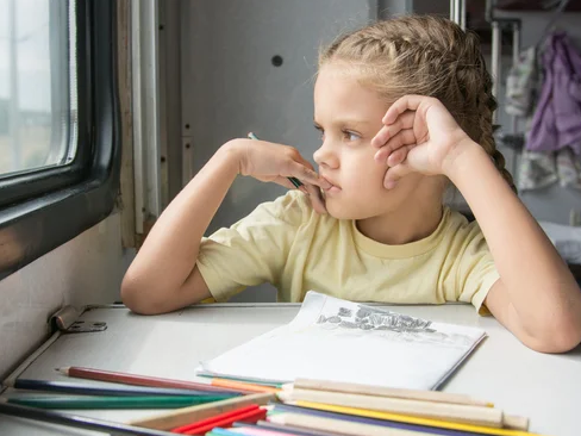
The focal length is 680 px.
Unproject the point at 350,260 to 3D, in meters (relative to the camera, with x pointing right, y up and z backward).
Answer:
(0.09, -0.06, -1.04)

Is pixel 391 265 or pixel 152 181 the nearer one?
pixel 391 265

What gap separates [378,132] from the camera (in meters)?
0.94

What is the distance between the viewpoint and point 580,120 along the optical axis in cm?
339

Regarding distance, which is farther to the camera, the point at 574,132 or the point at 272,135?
the point at 574,132

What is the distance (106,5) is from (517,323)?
88 cm

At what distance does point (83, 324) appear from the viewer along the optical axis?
828 millimetres

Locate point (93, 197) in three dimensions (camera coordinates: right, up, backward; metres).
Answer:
(-0.30, 0.03, -1.03)

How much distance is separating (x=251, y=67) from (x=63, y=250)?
2.82ft

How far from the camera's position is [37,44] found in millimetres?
1077

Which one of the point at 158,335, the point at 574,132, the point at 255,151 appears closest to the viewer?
the point at 158,335

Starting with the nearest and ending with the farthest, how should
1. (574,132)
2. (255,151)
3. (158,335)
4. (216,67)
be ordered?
(158,335) < (255,151) < (216,67) < (574,132)

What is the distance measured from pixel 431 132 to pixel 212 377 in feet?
1.54

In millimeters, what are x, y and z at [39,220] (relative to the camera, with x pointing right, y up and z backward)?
(-279, -3, -747)

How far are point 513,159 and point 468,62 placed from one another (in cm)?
268

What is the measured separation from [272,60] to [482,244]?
0.80 metres

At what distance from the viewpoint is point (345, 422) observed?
48cm

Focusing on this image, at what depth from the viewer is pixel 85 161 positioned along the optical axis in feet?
3.89

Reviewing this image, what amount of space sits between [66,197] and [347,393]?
535mm

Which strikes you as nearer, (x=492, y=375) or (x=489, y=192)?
(x=492, y=375)

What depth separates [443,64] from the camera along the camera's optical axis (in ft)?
3.36

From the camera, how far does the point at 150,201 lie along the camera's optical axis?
1429 millimetres

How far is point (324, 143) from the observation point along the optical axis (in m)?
0.97
